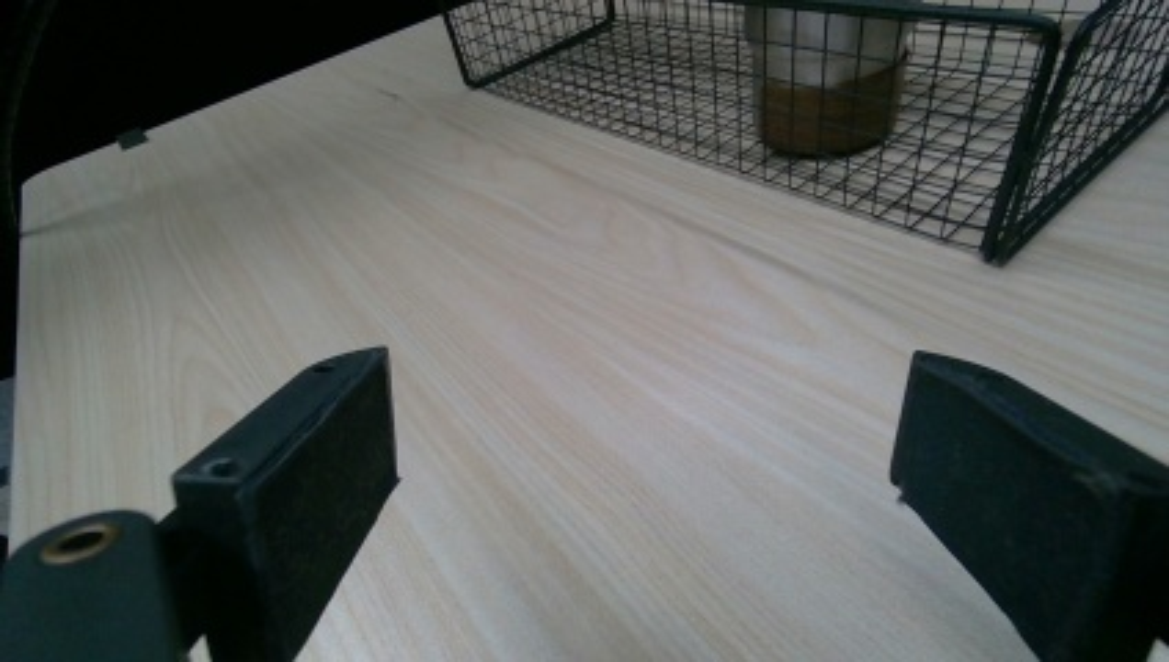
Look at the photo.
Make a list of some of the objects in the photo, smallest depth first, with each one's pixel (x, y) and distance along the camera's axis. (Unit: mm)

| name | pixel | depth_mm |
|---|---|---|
| black wire basket | [969, 125] | 189 |
| brown and white cup | [825, 84] | 248 |

